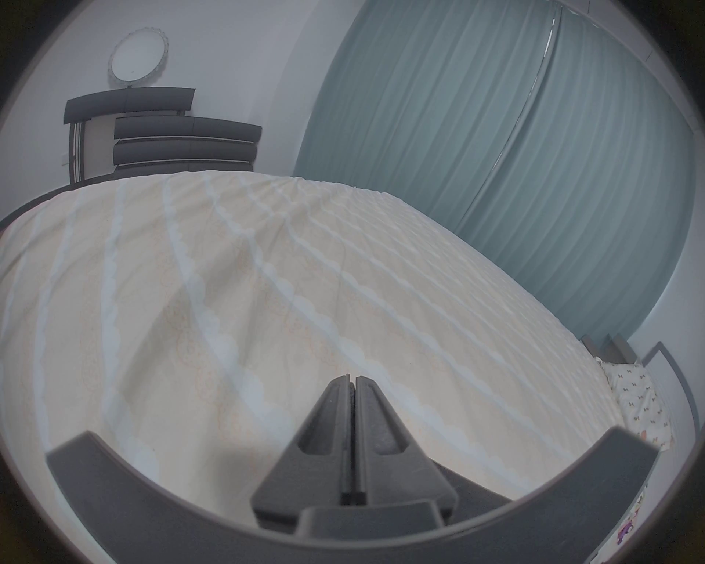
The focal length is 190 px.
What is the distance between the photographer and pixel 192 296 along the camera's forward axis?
0.119m

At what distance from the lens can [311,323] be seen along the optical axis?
0.153m

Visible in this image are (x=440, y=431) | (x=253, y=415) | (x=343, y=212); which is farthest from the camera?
(x=343, y=212)

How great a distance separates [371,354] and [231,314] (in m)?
0.114

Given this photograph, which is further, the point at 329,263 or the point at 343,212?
the point at 343,212

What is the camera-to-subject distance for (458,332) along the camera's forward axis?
8.91 inches

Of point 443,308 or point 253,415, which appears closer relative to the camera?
point 253,415

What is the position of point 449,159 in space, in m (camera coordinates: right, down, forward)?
(0.655, -0.823, 1.053)

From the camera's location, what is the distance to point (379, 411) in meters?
0.066

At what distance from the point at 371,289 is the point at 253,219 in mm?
184

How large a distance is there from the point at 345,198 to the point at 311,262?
1.266 feet

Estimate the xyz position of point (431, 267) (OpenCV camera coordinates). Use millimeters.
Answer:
(162, -29, 367)

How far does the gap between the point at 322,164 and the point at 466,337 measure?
1916 millimetres

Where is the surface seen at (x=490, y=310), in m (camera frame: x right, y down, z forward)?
(0.280, 0.058, 0.330)

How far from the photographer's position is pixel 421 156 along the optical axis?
1.156 m

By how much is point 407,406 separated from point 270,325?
4.73 inches

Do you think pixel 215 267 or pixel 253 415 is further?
pixel 215 267

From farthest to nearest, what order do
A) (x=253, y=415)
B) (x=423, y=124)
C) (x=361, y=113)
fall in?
(x=361, y=113), (x=423, y=124), (x=253, y=415)

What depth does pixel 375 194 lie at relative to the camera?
811 millimetres

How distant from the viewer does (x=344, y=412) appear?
2.59 inches

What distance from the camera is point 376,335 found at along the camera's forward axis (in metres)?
0.171

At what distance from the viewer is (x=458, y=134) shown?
37.76 inches

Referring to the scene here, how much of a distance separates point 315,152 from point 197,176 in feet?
5.767
